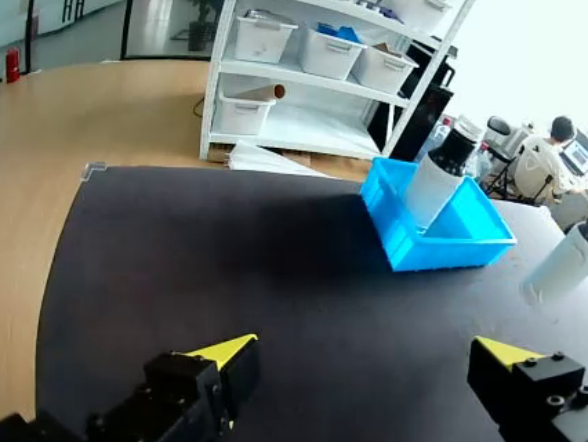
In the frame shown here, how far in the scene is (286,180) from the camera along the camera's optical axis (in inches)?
17.70

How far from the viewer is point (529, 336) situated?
32.8cm

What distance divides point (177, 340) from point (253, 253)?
0.138 m

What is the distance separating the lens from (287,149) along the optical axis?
68.92 inches

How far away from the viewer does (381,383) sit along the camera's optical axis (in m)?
0.259

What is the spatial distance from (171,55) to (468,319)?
324.1cm

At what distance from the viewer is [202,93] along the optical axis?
2.168 metres

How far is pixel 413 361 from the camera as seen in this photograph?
0.925ft

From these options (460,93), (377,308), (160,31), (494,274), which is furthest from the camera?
(160,31)

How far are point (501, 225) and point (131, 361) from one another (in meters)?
0.556

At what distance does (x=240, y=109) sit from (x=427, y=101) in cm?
112.0

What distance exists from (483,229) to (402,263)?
212 mm

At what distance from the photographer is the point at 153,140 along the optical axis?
1.657 metres

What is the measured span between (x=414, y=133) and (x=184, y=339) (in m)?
1.887

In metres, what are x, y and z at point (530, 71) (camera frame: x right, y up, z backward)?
(1.955, 1.392, -1.659)

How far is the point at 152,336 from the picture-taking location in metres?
0.246

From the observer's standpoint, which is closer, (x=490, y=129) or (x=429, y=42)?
(x=429, y=42)

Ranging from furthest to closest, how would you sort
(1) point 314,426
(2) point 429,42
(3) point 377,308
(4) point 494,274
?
(2) point 429,42 > (4) point 494,274 > (3) point 377,308 > (1) point 314,426

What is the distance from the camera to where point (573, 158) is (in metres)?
1.695

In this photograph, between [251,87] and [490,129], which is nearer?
[251,87]

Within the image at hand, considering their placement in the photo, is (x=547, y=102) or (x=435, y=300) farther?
(x=547, y=102)

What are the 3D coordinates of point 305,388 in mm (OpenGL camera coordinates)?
(4, -158, -244)

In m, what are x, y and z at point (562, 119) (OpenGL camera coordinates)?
(1.782, 0.761, -1.269)
